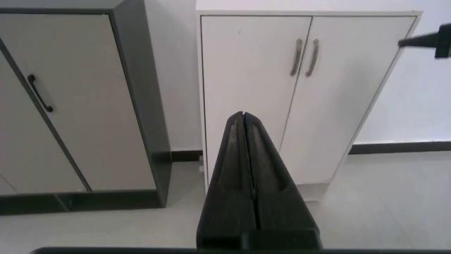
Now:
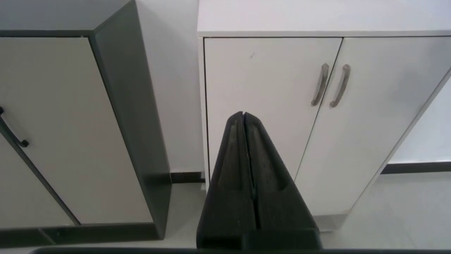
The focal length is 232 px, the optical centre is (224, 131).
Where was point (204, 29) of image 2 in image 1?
[201, 9]
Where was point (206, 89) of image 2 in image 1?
[203, 60]
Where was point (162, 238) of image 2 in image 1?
[164, 206]
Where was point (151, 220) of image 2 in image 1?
[154, 187]
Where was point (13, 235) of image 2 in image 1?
[31, 202]
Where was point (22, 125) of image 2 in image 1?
[49, 92]
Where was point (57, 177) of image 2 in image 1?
[74, 142]
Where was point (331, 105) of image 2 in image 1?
[306, 75]
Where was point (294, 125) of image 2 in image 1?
[276, 94]
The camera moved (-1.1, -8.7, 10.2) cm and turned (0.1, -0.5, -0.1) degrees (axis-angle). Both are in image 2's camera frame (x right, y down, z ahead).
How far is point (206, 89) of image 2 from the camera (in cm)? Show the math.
Match in image 1: (203, 60)
Lens distortion: small
Without the rotation = (203, 60) rotated by (-0.1, 0.5, 0.1) degrees = (205, 60)
Parallax in y = 60 − 89 = -29 px
Pixels from centre = 60 − 131 = -71 px
Depth = (focal length × move down − pixels from centre × move ahead) ÷ parallax = (232 × (-8.7) − (-71) × 10.2) ÷ (-29) = (-2018.4 − (-724.2)) ÷ (-29) = -1294.2 ÷ (-29) = 44.6 cm
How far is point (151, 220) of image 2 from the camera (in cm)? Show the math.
Match in image 1: (154, 187)
Lens distortion: small
Without the rotation = (154, 187) rotated by (-0.1, 0.5, 0.1) degrees = (156, 187)
Parallax in y = 187 − 220 = -33 px
Pixels from centre = 187 − 131 = 56 px
Depth = (focal length × move down − pixels from centre × move ahead) ÷ parallax = (232 × (-8.7) − 56 × 10.2) ÷ (-33) = (-2018.4 − 571.2) ÷ (-33) = -2589.6 ÷ (-33) = 78.5 cm
